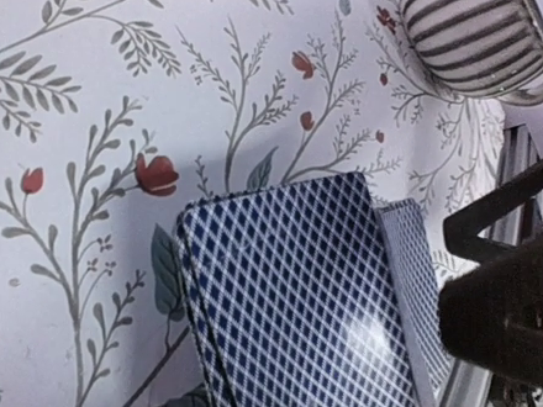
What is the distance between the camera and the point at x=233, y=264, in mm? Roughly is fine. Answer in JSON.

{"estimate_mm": 86}

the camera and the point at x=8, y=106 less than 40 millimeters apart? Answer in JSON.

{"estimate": false}

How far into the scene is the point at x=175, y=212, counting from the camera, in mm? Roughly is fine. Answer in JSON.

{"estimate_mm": 107}

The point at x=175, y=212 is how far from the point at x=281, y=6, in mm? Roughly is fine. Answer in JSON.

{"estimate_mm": 102}

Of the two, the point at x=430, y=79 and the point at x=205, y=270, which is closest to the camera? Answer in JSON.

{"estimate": "point at x=205, y=270"}

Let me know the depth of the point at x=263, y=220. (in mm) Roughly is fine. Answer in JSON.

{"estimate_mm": 93}

